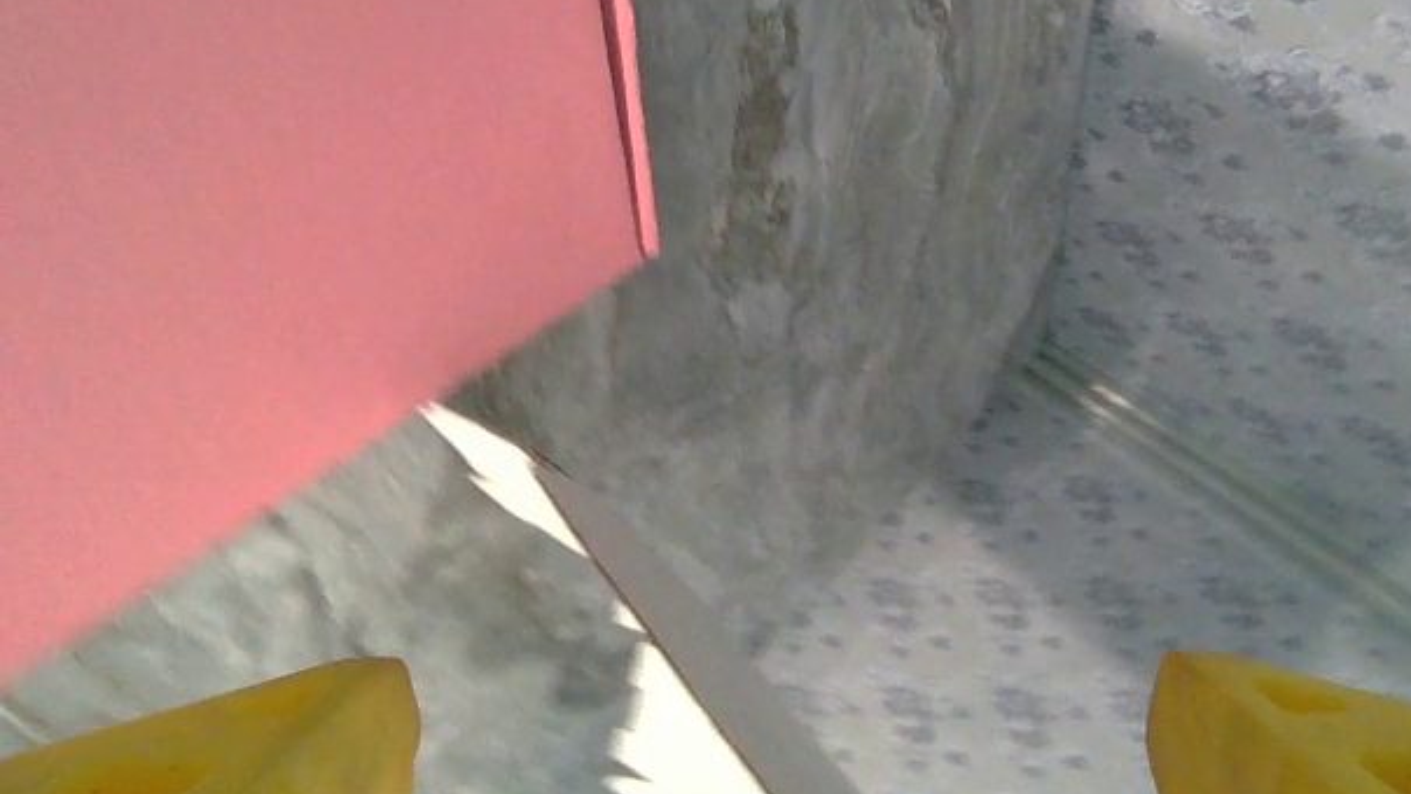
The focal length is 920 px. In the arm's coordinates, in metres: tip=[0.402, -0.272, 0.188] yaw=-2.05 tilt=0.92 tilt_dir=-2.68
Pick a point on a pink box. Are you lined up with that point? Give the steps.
Pink box: at (281, 190)
Spot straight below the gripper: (182, 127)
Offset right in the picture ≈ 0.007 m
Offset up in the picture ≈ -0.019 m
Picture right, in the arm's axes = (cos(yaw), sin(yaw)) = (cos(-2.05), sin(-2.05)) = (-0.461, -0.887)
Picture up, in the arm's axes = (-sin(yaw), cos(yaw)) = (0.887, -0.461)
Move = offset right × picture right + offset up × picture up = 0.007 × (-0.461, -0.887) + (-0.019) × (0.887, -0.461) = (-0.020, 0.003) m
New position = tip + move = (0.402, -0.272) + (-0.020, 0.003) = (0.382, -0.269) m
Length of the move = √((-0.020)² + 0.003²) = 0.02022 m
Lined up (within 0.02 m)? 0.02022 ≥ 0.02, so no
